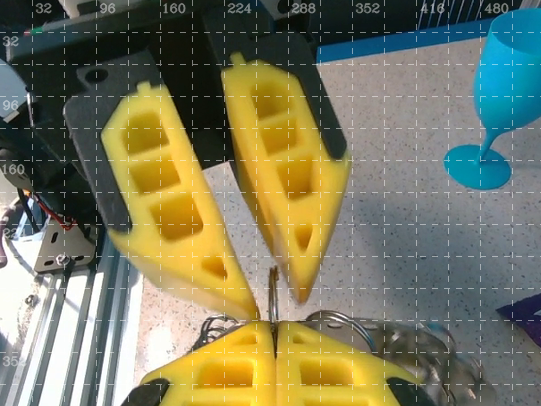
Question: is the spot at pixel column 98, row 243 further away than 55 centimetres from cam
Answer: no

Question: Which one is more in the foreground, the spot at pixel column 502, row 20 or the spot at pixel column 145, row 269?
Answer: the spot at pixel column 145, row 269

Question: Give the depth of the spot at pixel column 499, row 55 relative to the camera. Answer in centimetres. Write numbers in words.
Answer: thirty centimetres

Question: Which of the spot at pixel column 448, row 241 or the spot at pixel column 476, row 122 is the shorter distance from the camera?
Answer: the spot at pixel column 448, row 241

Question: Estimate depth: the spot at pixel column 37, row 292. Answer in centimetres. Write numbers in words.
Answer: thirty-eight centimetres

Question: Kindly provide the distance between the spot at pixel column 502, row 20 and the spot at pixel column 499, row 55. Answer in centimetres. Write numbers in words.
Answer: five centimetres

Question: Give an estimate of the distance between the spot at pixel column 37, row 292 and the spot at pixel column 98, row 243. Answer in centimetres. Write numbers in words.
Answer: eight centimetres

